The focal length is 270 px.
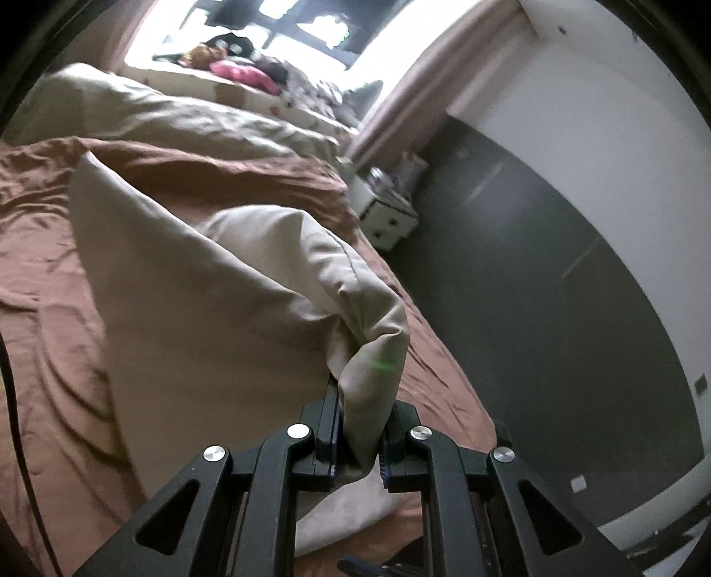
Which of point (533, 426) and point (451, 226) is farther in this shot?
point (451, 226)

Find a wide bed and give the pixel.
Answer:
(53,274)

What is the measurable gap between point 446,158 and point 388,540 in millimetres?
1896

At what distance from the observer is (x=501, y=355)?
4.292 ft

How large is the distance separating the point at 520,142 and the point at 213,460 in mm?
1815

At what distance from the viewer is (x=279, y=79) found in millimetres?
1071

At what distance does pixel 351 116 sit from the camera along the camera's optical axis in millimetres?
1542

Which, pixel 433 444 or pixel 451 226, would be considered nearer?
pixel 433 444

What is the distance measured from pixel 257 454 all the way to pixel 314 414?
0.024 meters

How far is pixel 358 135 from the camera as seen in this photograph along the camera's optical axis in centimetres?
141.2

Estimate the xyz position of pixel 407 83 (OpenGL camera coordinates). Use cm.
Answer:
(28.3, 127.3, -113.8)

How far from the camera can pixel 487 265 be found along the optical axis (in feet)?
4.537

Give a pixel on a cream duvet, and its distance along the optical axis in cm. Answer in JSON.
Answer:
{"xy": [178, 119], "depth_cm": 58.5}

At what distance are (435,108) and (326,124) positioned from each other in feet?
2.304

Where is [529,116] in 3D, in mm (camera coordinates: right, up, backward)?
(1047, 1173, -1102)

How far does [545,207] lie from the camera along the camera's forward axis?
1126mm

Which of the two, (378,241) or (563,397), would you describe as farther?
(378,241)

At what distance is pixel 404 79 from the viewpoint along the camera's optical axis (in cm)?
114.3

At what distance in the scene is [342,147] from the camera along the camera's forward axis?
1.469 metres
